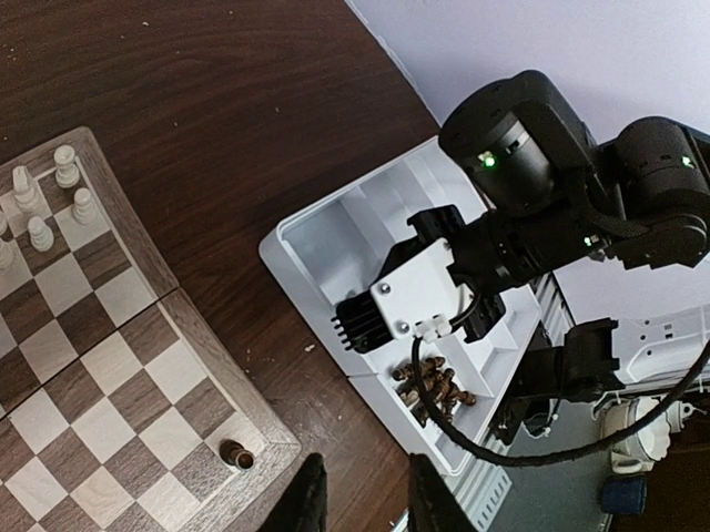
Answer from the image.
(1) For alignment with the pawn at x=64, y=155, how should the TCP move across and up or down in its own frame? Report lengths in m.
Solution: 0.183 metres to the left and 0.084 metres up
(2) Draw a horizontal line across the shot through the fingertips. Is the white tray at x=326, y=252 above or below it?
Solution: above
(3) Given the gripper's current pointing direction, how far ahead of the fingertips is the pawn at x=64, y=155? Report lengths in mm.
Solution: 117 millimetres
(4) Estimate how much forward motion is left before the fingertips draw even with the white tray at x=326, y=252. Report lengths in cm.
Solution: 24.6 centimetres
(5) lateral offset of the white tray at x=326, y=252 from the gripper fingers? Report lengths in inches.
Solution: 1.5 inches to the left
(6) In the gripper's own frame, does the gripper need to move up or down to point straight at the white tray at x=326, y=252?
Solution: down
